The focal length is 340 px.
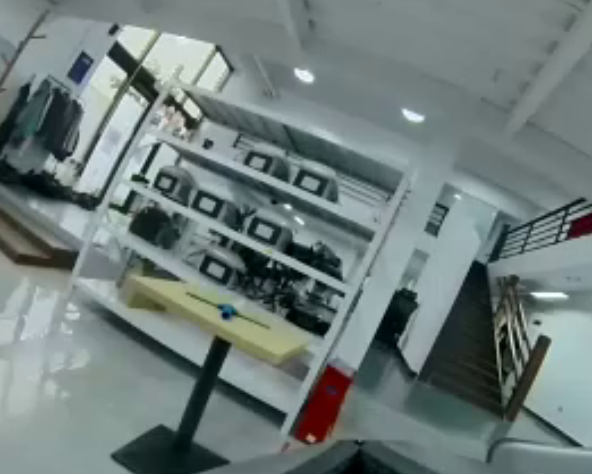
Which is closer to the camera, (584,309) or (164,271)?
(164,271)

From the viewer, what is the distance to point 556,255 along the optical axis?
4343 millimetres

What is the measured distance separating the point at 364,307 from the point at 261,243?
861 mm

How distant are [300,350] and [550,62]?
7.364 ft

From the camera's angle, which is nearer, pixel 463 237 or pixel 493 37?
pixel 493 37

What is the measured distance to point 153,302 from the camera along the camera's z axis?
8.597ft

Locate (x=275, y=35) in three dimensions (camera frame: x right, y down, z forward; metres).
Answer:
(-0.234, -1.904, 3.069)

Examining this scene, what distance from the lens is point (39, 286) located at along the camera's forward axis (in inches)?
96.28

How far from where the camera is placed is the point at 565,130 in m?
2.207

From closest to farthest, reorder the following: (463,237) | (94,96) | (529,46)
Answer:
(529,46), (463,237), (94,96)

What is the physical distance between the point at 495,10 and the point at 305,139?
1545mm

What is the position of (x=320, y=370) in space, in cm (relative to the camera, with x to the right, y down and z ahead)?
(14.1, 82.9, 201.6)

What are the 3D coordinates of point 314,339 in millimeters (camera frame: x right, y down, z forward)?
(112, 680, 2215)

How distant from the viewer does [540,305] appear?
208.92 inches

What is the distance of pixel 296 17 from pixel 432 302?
364.9 cm

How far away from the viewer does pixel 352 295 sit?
2015 millimetres

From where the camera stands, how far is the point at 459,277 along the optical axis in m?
4.182

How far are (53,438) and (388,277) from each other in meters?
2.155

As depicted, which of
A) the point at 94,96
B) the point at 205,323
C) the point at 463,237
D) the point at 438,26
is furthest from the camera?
the point at 94,96

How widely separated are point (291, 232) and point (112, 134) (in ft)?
18.483

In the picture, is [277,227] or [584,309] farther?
[584,309]

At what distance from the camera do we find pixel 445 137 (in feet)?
8.176

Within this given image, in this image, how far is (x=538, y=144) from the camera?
2.369 m
